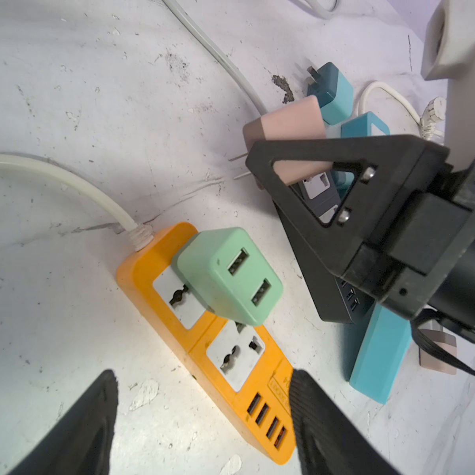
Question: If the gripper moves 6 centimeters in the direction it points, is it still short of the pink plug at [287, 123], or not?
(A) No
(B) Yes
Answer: (B) Yes

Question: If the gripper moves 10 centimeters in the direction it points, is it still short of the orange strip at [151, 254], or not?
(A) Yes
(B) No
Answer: (B) No

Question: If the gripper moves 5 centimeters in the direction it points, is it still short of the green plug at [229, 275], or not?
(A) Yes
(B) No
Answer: (B) No

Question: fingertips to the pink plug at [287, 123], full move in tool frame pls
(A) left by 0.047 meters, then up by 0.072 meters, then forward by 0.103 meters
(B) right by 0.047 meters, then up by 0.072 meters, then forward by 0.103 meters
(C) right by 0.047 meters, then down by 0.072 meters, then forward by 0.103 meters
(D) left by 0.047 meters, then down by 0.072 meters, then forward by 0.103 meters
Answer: (B) right by 0.047 meters, then up by 0.072 meters, then forward by 0.103 meters

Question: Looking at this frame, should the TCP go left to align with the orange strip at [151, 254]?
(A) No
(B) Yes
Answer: (B) Yes

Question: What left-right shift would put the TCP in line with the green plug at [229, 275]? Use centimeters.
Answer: right by 1.0 centimeters

